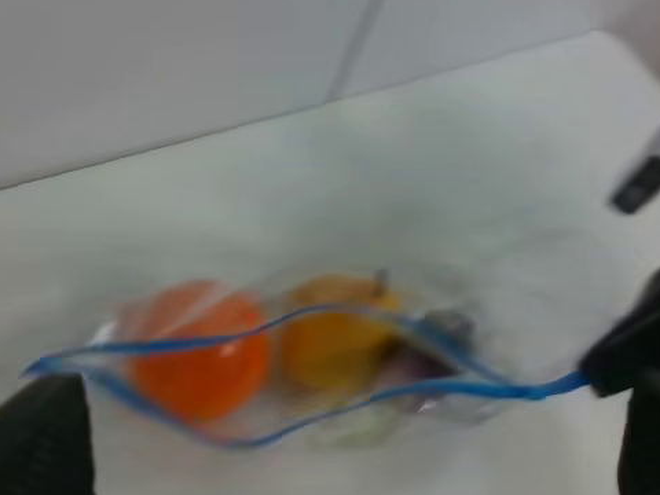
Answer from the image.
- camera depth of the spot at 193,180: 565 mm.
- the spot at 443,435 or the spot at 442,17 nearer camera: The spot at 443,435.
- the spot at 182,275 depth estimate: 514 mm.
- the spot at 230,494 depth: 431 mm.
